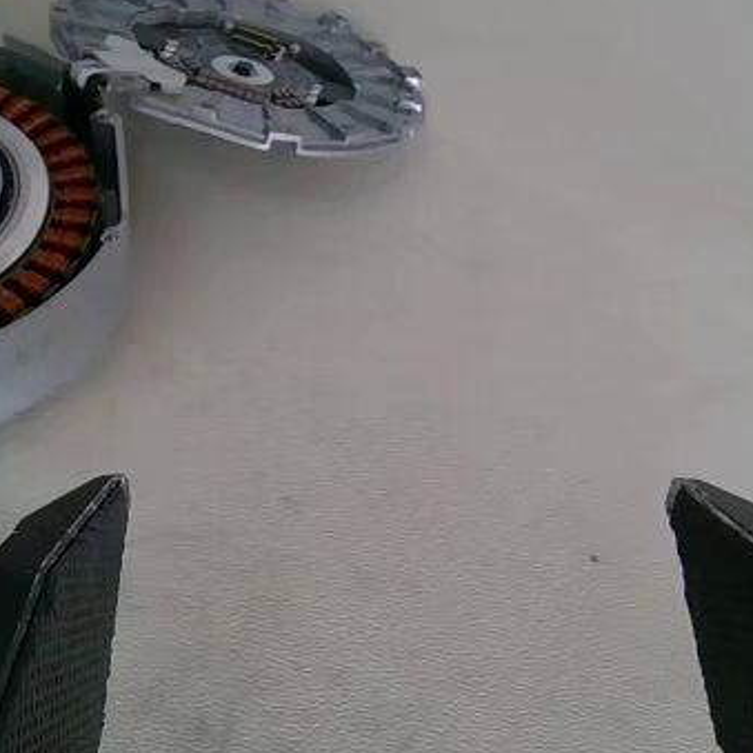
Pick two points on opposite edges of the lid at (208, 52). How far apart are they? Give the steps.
True span ≈ 9.3 cm
Edge pixels: (56, 3), (421, 122)
Span in pixels = sqrt((421 - 56)^2 + (122 - 3)^2) = 384 px
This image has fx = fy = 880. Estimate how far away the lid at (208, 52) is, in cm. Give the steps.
Distance = focal length * true span / span in pixels = 880 * 9.3 / 384 = 21.3 cm
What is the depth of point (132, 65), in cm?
19.4
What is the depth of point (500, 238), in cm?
21.4
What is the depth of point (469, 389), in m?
0.185
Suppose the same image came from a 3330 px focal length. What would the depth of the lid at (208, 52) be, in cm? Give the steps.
Distance = focal length * true span / span in pixels = 3330 * 9.3 / 384 = 80.6 cm
